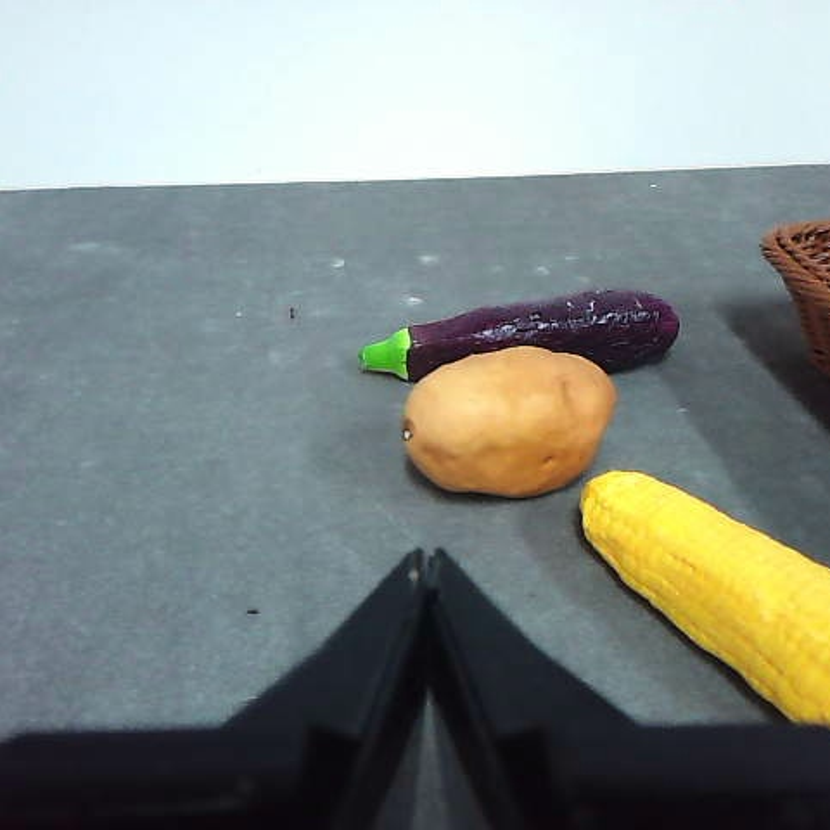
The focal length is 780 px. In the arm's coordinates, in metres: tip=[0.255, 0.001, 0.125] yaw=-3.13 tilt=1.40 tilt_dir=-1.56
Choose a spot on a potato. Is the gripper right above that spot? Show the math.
Potato: at (509, 421)
Spot straight below the gripper: below the picture
Error right in the picture ≈ 0.032 m
Error up in the picture ≈ 0.159 m
Picture right, in the arm's axes = (cos(yaw), sin(yaw)) = (cos(-3.13), sin(-3.13)) = (-1.000, -0.012)
Picture up, in the arm's axes = (-sin(yaw), cos(yaw)) = (0.012, -1.000)
Move = error right × picture right + error up × picture up = 0.032 × (-1.000, -0.012) + 0.159 × (0.012, -1.000) = (-0.030, -0.159) m
Goal = tip + move = (0.255, 0.001) + (-0.030, -0.159) = (0.225, -0.158) m
Distance to move = √((-0.030)² + (-0.159)²) = 0.162 m
Lined up (within 0.02 m)? 0.162 ≥ 0.02, so no
